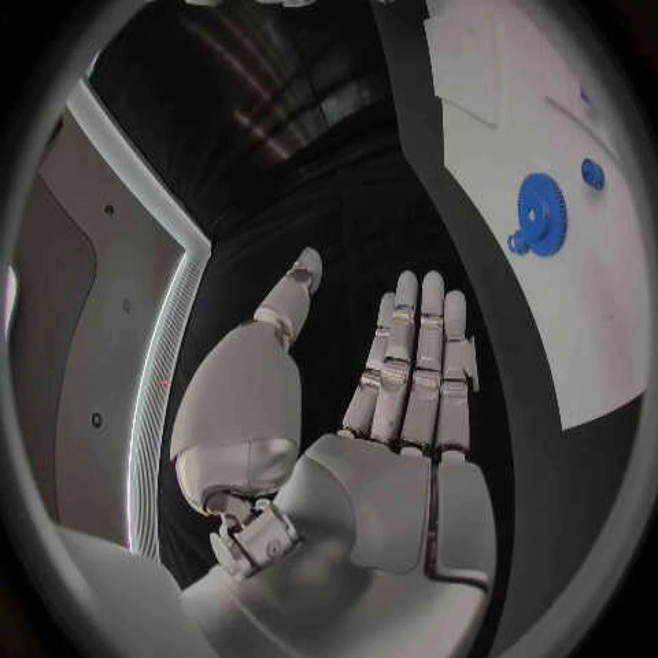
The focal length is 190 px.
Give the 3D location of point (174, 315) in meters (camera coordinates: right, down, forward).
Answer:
(-1.476, -0.096, 1.384)

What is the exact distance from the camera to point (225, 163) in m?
0.99

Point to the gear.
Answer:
(543, 213)

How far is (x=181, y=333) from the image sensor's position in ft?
4.76

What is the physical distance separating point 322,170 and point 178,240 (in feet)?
4.65

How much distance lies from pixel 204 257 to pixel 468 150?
2.10 metres

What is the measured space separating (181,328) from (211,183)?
1097 mm

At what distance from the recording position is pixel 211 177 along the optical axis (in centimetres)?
107.5

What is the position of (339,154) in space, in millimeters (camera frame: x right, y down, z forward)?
(50, -883, 979)

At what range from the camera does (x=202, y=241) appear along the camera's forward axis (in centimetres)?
154.5

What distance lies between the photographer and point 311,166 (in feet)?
3.48

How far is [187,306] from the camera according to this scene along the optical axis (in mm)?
1482

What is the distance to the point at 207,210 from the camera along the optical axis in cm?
136.1

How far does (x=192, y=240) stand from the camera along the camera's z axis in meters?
1.45
